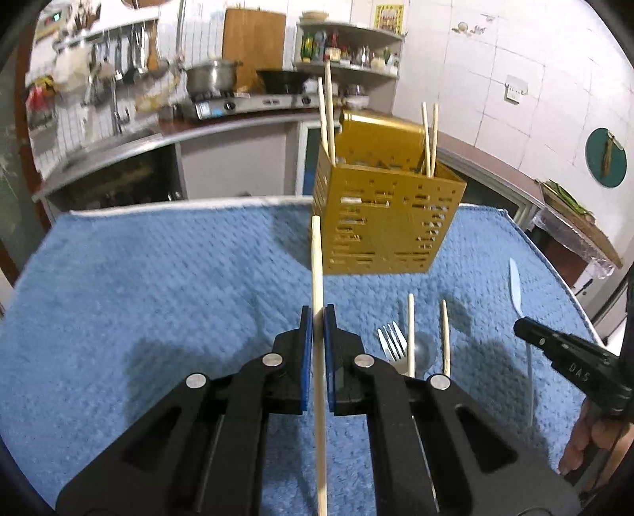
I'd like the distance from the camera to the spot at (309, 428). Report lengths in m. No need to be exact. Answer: Looks like 0.15m.
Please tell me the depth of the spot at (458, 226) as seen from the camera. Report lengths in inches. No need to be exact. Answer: It's about 16in away.
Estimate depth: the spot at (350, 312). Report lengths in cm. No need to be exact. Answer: About 24cm from the camera.
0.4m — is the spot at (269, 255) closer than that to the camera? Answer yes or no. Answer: yes
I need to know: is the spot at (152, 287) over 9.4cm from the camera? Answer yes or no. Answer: yes
